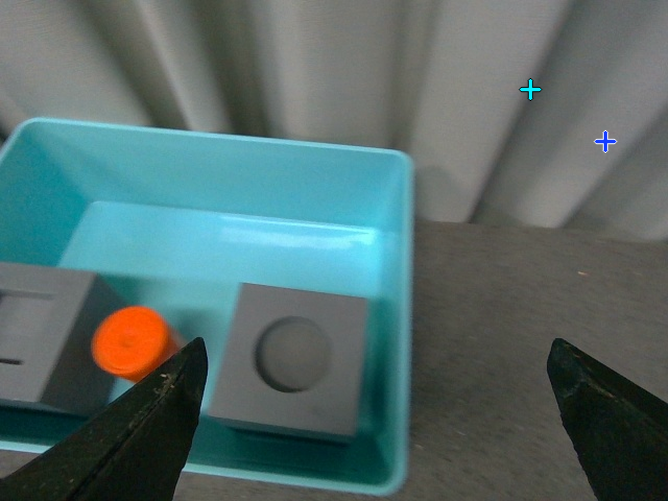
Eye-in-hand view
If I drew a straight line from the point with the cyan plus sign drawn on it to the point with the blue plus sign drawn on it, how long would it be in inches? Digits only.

3.5

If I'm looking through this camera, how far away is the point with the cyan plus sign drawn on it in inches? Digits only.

11.4

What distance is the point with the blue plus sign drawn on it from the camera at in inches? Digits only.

12.8

